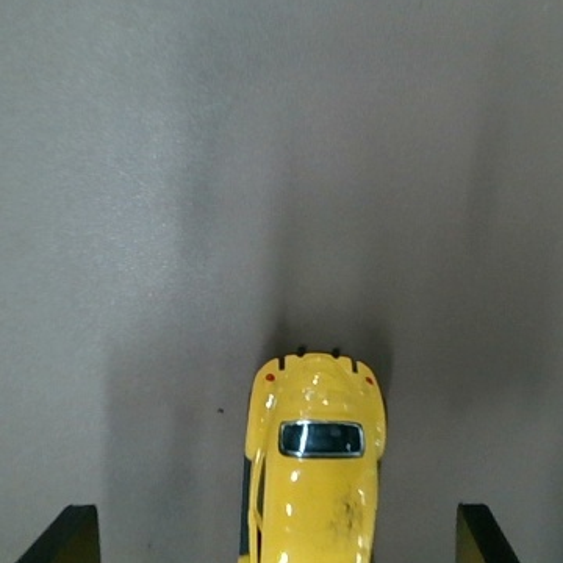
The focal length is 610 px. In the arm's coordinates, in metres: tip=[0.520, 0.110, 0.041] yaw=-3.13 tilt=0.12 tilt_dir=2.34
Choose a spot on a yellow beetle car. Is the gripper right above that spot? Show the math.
Yellow beetle car: at (315, 448)
Where the gripper would land: (278, 490)
Gap right in the image ≈ 0.011 m
Gap up in the image ≈ 0.012 m
Image right, in the arm's axes = (cos(yaw), sin(yaw)) = (cos(-3.13), sin(-3.13)) = (-1.000, -0.012)
Image up, in the arm's axes = (-sin(yaw), cos(yaw)) = (0.012, -1.000)
Move = gap right × image right + gap up × image up = 0.011 × (-1.000, -0.012) + 0.012 × (0.012, -1.000) = (-0.011, -0.012) m
Target = tip + move = (0.520, 0.110) + (-0.011, -0.012) = (0.509, 0.098) m
Length of the move = √((-0.011)² + (-0.012)²) = 0.016 m
Lined up (within 0.02 m)? 0.016 < 0.02, so yes
